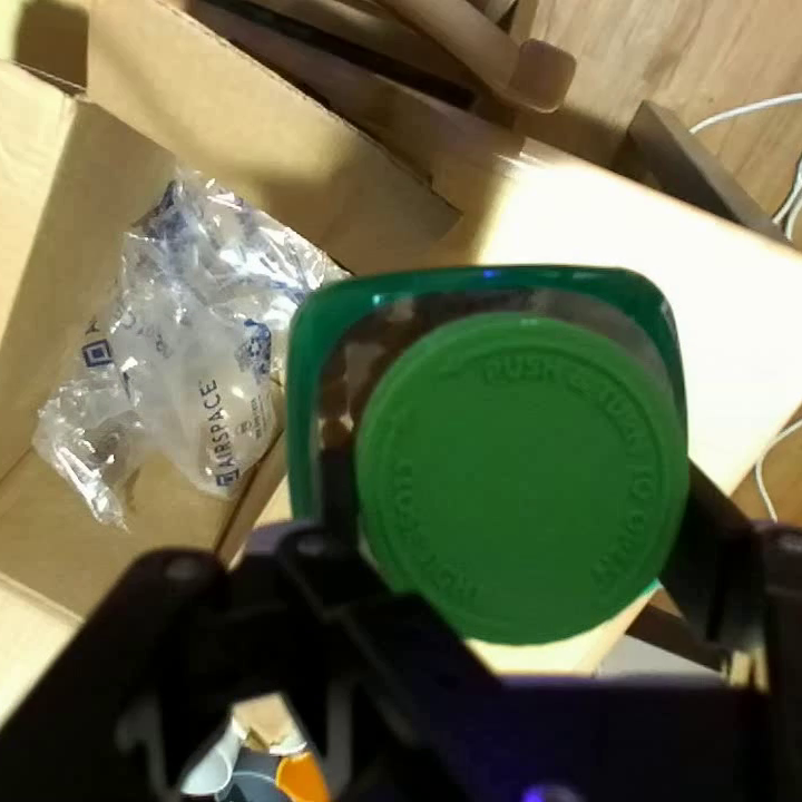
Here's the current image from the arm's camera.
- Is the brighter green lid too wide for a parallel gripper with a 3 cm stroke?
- yes
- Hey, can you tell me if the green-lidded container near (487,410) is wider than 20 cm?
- no
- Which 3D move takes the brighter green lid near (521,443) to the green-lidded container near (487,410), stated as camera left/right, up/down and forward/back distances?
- left by 0.6 cm, up by 0.6 cm, back by 0.1 cm
